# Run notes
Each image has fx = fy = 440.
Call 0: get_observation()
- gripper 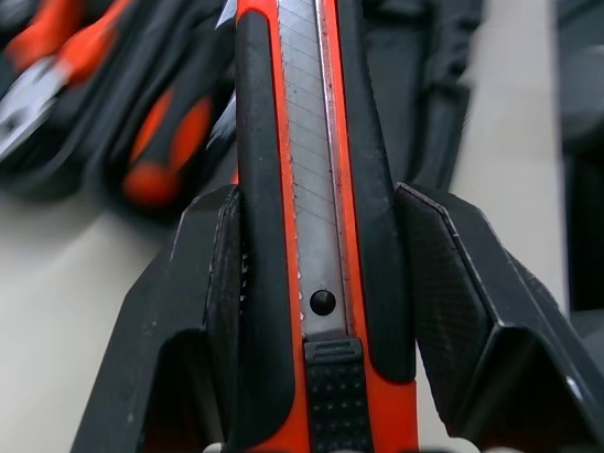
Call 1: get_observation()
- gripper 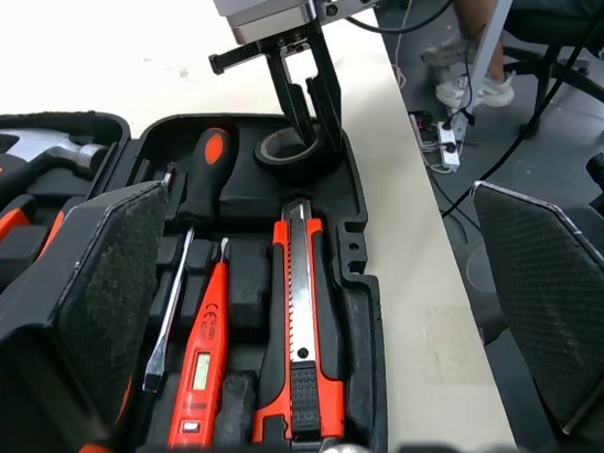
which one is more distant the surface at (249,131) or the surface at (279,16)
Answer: surface at (249,131)
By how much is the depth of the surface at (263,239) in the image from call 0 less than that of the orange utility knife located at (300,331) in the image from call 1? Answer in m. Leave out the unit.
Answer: 0.113
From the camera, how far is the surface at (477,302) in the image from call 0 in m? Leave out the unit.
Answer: 0.058
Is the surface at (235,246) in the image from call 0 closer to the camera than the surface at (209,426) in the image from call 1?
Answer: Yes
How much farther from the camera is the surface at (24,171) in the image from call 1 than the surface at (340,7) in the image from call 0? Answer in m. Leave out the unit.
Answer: 0.152
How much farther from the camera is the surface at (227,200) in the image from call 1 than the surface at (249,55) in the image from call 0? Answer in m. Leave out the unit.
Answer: 0.151
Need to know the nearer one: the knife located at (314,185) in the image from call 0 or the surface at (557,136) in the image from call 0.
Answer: knife located at (314,185) in the image from call 0
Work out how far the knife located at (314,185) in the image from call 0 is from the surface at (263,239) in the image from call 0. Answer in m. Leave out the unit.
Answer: 0.016
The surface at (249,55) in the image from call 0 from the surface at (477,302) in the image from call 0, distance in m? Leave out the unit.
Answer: 0.072
